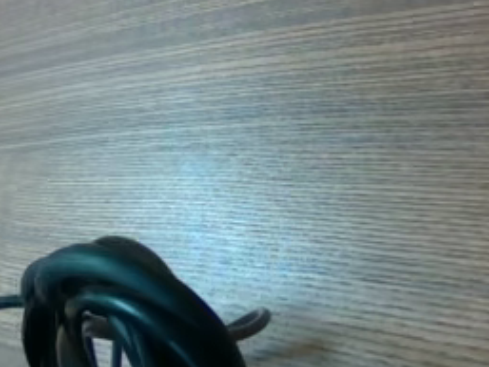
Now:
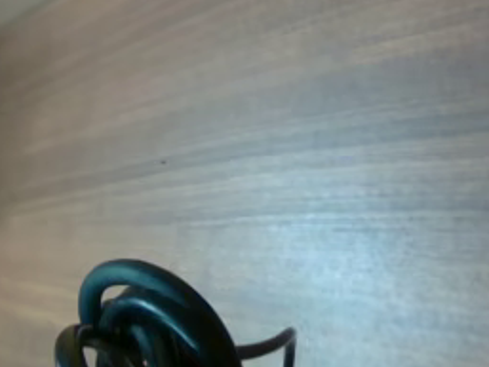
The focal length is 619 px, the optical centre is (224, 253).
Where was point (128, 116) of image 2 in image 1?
out of view
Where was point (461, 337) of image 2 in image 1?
[303, 278]
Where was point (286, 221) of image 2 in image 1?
[101, 140]
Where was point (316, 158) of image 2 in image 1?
[140, 60]
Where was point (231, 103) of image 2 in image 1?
out of view
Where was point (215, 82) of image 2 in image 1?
out of view
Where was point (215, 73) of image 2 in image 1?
out of view
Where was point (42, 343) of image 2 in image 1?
out of view
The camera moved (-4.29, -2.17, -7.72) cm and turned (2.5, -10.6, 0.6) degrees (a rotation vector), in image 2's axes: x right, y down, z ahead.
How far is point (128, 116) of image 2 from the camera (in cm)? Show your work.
In image 1: out of view, so can't triangulate
Depth ≈ 55.6 cm
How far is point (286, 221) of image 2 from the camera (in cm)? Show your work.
In image 1: (101, 140)
Lens distortion: small
With the camera's turn undone = (101, 140) rotated by (-2.5, 10.6, -0.6) degrees = (217, 170)
Shift in x = 217 - 286 = -69 px
Pixels from centre = 217 - 224 = -7 px
Depth = (focal length × move right - pixels from centre × move ahead) / shift = (619 × (-4.29) - (-7) × (-7.72)) / (-69) = (-2655.51 - 54.04) / (-69) = -2709.55 / (-69) = 39.3 cm
